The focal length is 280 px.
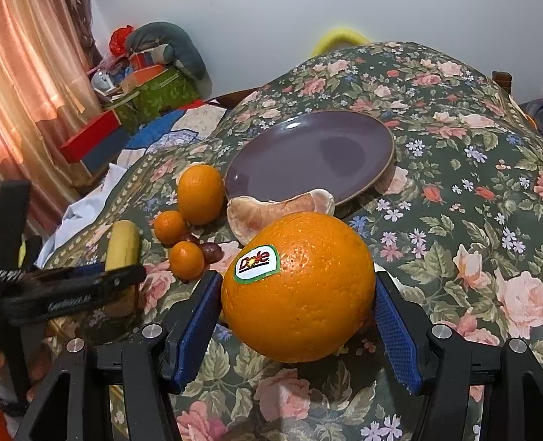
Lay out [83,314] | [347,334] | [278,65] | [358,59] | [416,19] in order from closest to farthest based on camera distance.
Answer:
[347,334] → [83,314] → [358,59] → [416,19] → [278,65]

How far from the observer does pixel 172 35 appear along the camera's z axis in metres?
1.344

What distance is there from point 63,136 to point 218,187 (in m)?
1.786

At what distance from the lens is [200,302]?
9.5 cm

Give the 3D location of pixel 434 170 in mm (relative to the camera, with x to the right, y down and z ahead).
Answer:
(161, -49, 239)

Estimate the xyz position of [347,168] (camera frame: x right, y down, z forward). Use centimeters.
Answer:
(7.9, -5.5, 28.2)

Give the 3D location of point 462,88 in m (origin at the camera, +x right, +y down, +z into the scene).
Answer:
(0.369, -0.256, 0.405)

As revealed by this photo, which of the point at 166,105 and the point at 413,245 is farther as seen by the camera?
the point at 166,105

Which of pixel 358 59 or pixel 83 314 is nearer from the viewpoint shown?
pixel 83 314

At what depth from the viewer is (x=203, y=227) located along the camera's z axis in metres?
0.295

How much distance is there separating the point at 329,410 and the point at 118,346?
4.52 inches

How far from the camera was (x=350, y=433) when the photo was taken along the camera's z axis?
0.112 m

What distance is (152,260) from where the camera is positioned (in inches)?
10.69

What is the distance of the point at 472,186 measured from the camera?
21.8cm

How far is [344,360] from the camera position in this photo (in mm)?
148

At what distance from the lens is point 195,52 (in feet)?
4.821

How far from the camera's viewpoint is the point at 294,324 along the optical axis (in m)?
0.089

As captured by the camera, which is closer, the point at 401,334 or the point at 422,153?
the point at 401,334

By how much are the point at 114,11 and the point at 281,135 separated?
2.136 m

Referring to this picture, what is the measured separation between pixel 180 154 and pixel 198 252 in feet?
0.834

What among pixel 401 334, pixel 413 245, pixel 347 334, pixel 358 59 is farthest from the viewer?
pixel 358 59

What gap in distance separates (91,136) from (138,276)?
3.419 ft

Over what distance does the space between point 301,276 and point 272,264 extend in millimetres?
11
